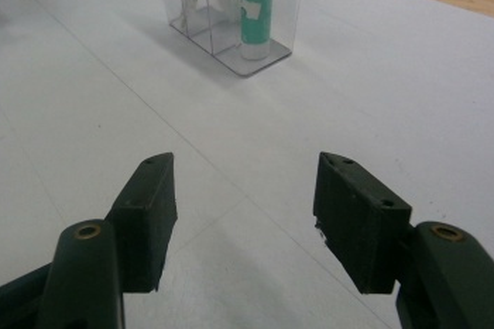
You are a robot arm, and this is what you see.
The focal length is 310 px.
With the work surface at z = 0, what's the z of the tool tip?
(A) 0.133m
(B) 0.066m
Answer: B
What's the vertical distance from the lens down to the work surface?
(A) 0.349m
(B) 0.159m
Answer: B
